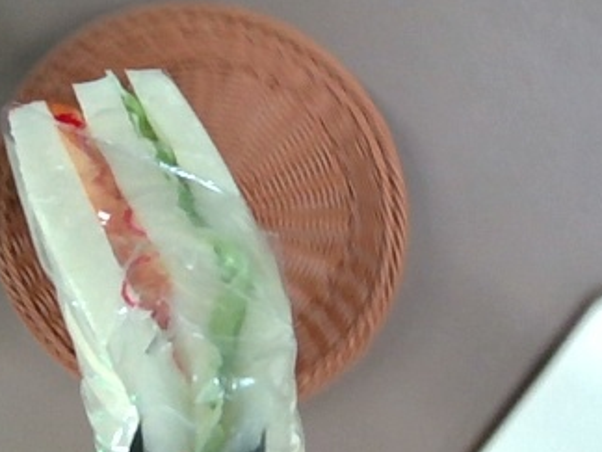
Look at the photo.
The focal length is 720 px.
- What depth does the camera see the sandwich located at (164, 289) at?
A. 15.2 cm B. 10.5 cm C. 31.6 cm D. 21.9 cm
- A. 15.2 cm
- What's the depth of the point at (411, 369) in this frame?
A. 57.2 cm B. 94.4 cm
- A. 57.2 cm
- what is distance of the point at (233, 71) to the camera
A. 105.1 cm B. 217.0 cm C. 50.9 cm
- C. 50.9 cm
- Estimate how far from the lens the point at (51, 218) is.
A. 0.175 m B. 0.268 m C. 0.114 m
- A. 0.175 m
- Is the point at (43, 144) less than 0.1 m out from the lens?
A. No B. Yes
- A. No
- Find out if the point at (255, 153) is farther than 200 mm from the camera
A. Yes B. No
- A. Yes
